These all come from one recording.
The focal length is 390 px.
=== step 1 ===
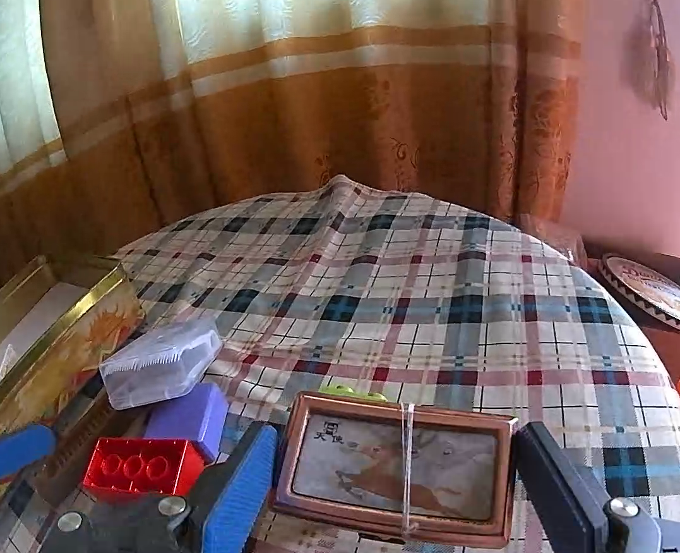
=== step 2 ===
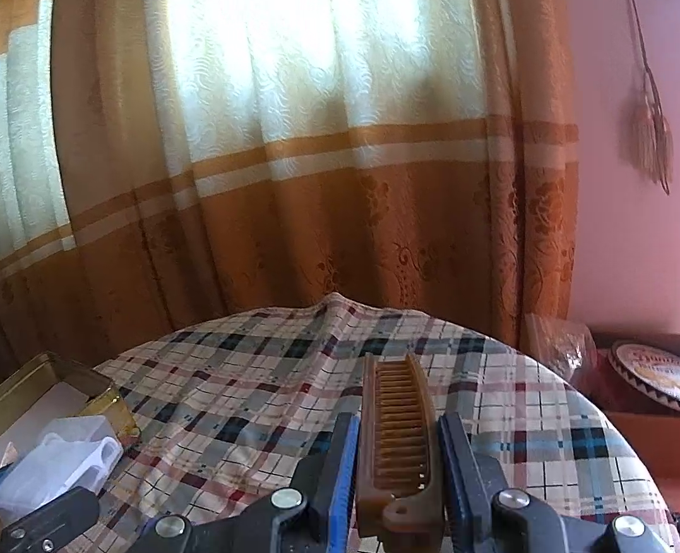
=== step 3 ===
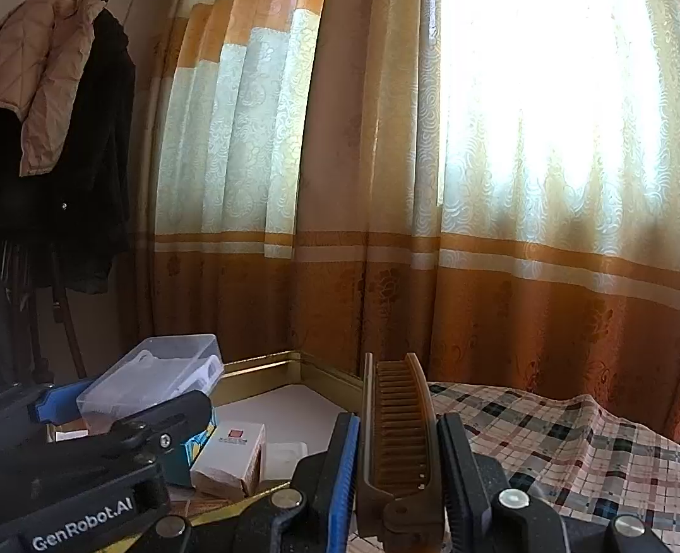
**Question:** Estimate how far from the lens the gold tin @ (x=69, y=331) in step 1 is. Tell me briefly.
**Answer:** Approximately 22.0 cm.

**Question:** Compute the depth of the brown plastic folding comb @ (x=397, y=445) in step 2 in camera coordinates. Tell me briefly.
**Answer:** Maybe 10.1 cm.

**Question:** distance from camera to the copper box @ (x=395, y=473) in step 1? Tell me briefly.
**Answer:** Somewhere near 9.9 cm.

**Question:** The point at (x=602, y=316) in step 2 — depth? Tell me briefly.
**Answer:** Its depth is about 64.5 cm.

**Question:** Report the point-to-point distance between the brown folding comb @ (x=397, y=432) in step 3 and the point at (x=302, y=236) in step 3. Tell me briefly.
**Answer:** Looks like 72.3 cm.

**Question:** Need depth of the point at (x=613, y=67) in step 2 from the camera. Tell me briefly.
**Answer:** Its depth is about 49.2 cm.

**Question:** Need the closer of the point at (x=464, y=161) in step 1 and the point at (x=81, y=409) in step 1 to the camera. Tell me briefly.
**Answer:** The nearer one is the point at (x=81, y=409) in step 1.

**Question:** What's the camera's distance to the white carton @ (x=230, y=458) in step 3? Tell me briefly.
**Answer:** Close to 24.8 cm.

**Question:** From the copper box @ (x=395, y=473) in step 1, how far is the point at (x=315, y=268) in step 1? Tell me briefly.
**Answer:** Looks like 21.1 cm.

